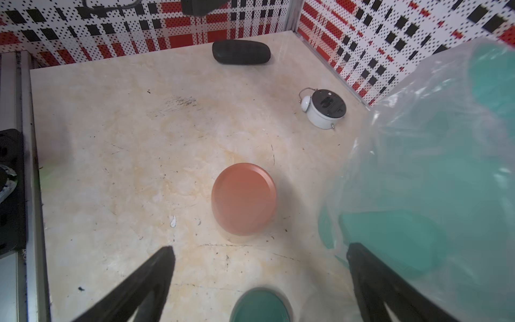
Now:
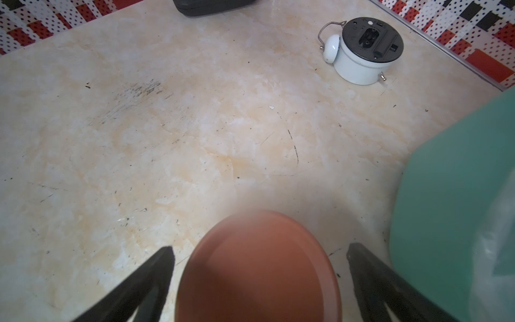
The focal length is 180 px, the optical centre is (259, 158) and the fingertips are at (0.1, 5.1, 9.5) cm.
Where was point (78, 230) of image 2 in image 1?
[133, 175]
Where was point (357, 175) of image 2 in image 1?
[307, 179]
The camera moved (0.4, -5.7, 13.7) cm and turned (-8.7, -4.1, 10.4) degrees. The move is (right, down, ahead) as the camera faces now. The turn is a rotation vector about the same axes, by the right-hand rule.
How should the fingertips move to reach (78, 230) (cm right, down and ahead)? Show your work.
Match in image 1: (133, 175)
Lens distortion: small
Without the rotation = (133, 175) rotated by (8.7, 4.1, -10.4) degrees = (155, 168)
Disparity in x = 155 − 78 = 77 px
Pixels from centre = 155 − 259 = -104 px
Depth = (focal length × move right − pixels from centre × move ahead) ÷ disparity = (180 × 0.4 − (-104) × 13.7) ÷ 77 = (72 − (-1424.8)) ÷ 77 = 1496.8 ÷ 77 = 19.4 cm
Right of the camera ≈ -19.6 cm
Down from the camera ≈ 7.2 cm
Offset = (right, down, depth) − fingertips = (-19.6, 7.2, 19.4) − (0.1, 5.1, 9.5) = (-19.7, 2.1, 9.9) cm
If I closed now, would that point be between the fingertips? no
